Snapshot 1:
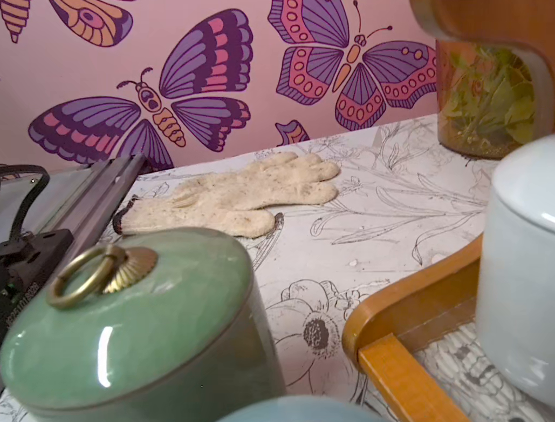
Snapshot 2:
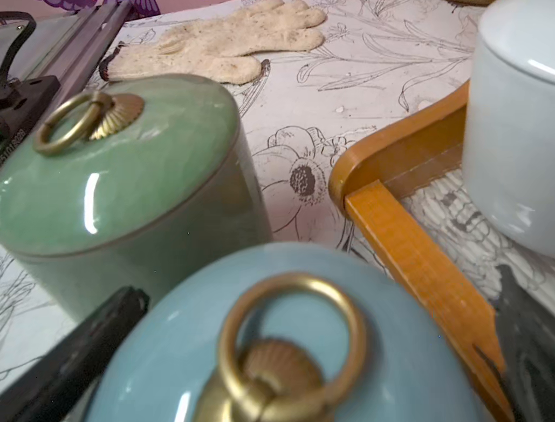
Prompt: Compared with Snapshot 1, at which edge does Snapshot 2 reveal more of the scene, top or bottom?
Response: Bottom

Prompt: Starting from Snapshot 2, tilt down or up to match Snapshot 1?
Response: Up

